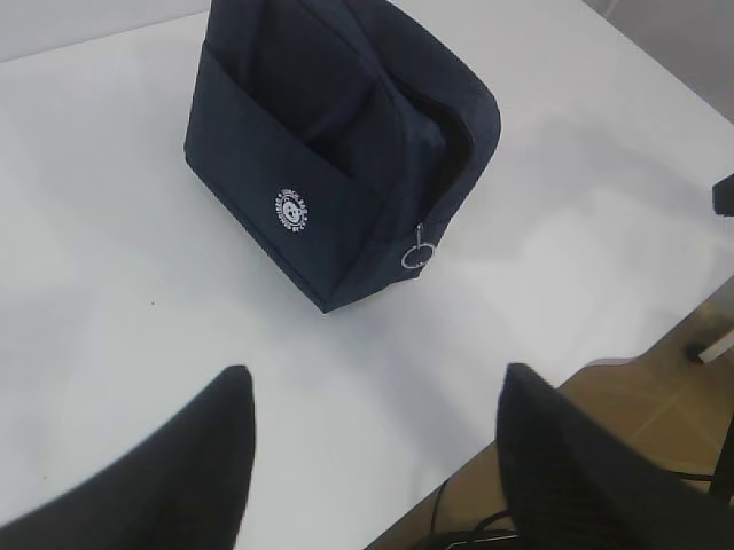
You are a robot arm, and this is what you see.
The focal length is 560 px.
Distance of the spot at (x=185, y=156) from the lens?
524 mm
So how far away from us is the spot at (x=13, y=60) in this picture?
561 mm
Need depth of the spot at (x=615, y=385) from the camera.
1373 mm
how far is the spot at (x=575, y=378) from the spot at (x=185, y=156) in real life
405 mm
Which object, the spot at (x=291, y=154) or the spot at (x=575, y=378), has more distance to the camera?
the spot at (x=575, y=378)
For this image, determine the depth of the spot at (x=172, y=410).
417 mm
Is the spot at (x=474, y=217) more distant from the camera than 260 mm? Return a boolean.
true
what is distance between the spot at (x=172, y=410) and the spot at (x=291, y=154)
207 mm
